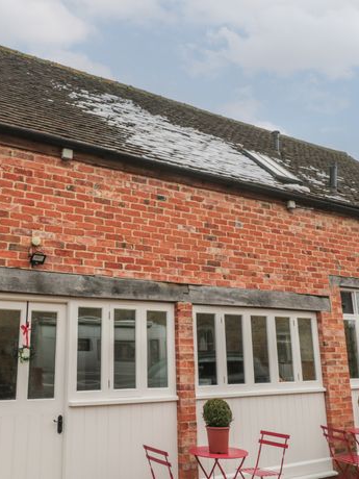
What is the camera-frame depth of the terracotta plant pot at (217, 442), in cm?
488.7
